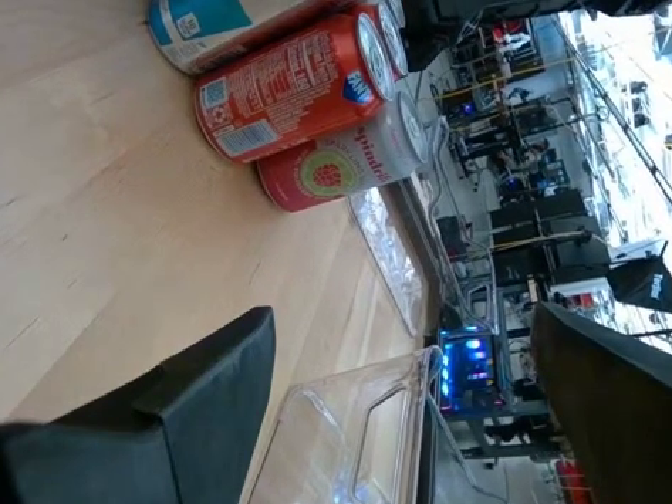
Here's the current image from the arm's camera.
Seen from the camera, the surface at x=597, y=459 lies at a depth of 0.08 m.
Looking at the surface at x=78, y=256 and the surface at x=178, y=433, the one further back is the surface at x=78, y=256.
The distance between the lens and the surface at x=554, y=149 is 4.24 m.
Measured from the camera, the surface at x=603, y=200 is 4.12 m away.
